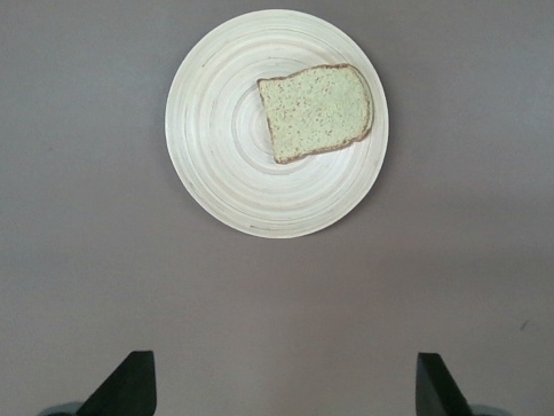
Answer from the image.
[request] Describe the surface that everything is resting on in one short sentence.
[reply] Everything rests on a plain, smooth, grayish-brown surface.
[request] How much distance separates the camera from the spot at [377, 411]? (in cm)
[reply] 69.0
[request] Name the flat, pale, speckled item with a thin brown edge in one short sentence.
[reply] It is a slice of bread.
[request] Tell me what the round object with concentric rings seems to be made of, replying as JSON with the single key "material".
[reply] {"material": "wood or bamboo"}
